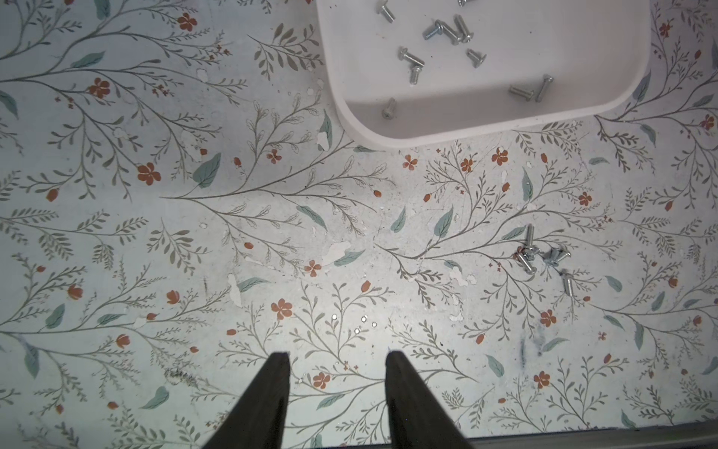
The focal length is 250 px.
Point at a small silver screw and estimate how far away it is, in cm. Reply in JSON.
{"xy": [547, 78], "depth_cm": 24.6}
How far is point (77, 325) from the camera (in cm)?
22.2
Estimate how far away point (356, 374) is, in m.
0.249
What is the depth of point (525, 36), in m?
0.245
